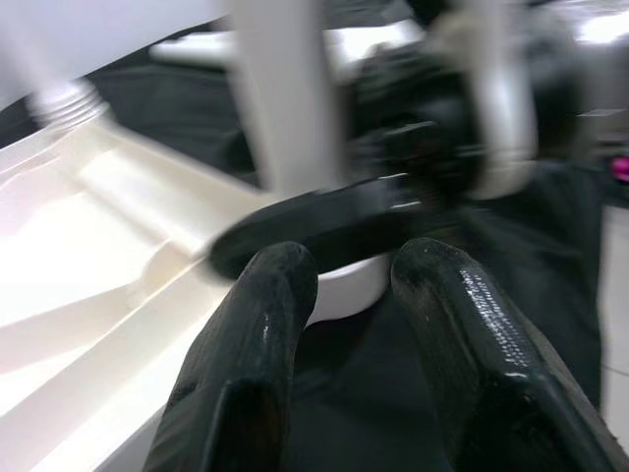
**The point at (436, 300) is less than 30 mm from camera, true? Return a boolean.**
false

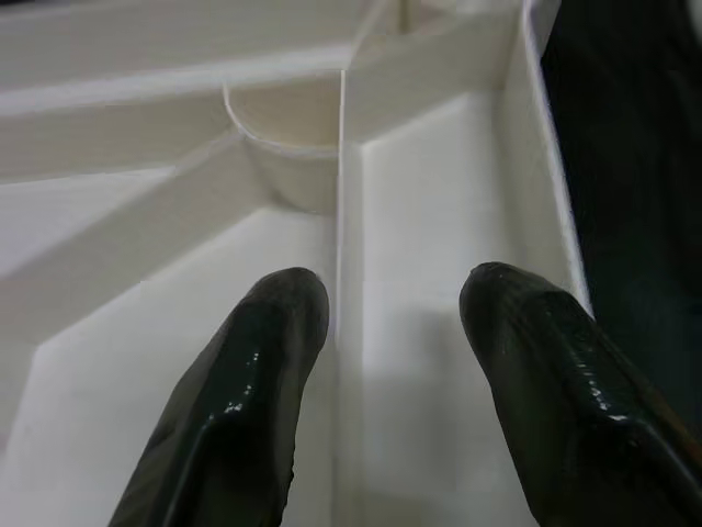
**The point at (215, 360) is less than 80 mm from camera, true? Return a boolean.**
true

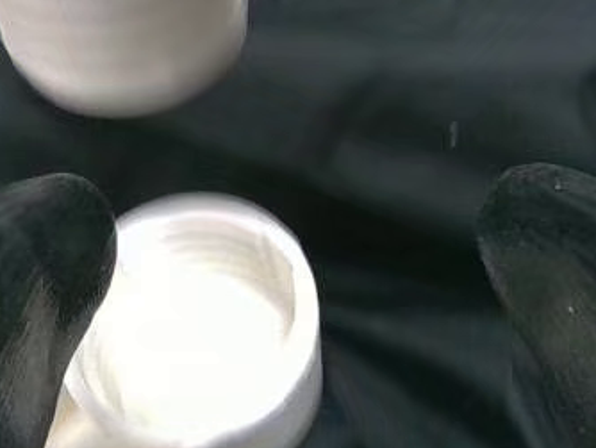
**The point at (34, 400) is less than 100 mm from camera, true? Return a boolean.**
true

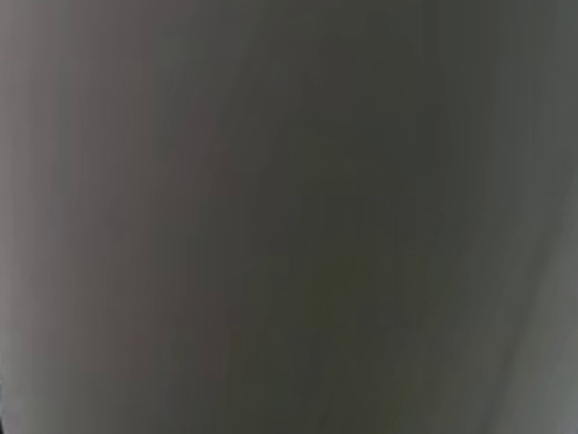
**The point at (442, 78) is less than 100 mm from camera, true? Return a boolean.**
true

